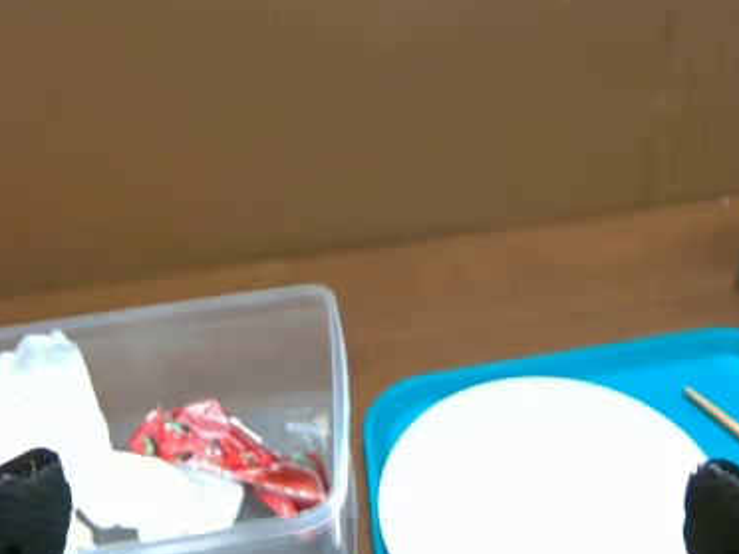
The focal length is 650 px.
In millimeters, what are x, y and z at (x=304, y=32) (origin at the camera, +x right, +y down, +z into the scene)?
(-57, -216, 565)

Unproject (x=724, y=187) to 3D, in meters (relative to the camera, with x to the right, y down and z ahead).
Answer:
(0.373, -0.094, 0.665)

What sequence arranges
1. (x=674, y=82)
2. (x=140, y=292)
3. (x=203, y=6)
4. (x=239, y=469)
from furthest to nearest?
(x=140, y=292)
(x=674, y=82)
(x=203, y=6)
(x=239, y=469)

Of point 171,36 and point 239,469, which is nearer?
point 239,469

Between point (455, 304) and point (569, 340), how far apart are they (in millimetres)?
104

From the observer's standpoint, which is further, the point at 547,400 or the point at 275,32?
the point at 275,32

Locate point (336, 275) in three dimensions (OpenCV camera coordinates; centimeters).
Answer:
(-3.2, -0.2, 63.4)

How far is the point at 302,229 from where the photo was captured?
66.7 centimetres

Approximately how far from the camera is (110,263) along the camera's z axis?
68.4 centimetres

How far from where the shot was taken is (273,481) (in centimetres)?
37.9

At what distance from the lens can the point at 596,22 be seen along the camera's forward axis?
0.57 metres

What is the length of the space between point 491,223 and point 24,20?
473 millimetres

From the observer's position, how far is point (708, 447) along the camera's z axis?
0.39 meters

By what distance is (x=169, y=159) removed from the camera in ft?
2.06

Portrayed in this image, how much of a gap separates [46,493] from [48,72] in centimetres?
59.1

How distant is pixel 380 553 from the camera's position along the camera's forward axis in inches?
13.68

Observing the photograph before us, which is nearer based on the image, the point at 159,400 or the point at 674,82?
the point at 159,400

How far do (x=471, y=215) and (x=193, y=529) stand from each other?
415mm

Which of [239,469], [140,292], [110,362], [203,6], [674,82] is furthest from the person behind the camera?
[140,292]

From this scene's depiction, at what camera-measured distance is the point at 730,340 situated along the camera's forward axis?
458mm

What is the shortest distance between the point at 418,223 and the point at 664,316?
25.6cm

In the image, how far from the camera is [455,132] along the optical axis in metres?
0.62

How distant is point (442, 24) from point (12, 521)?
555 mm
